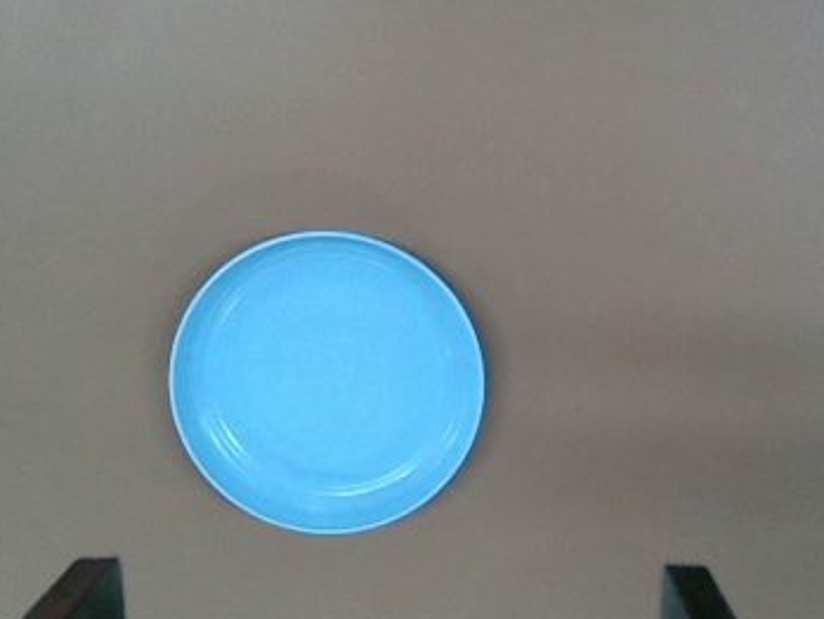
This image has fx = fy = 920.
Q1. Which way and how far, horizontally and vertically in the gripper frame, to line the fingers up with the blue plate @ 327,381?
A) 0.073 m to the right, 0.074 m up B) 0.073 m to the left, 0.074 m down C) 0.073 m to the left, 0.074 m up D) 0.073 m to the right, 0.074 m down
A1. B)

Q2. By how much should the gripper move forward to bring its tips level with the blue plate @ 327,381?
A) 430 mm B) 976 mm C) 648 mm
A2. A)

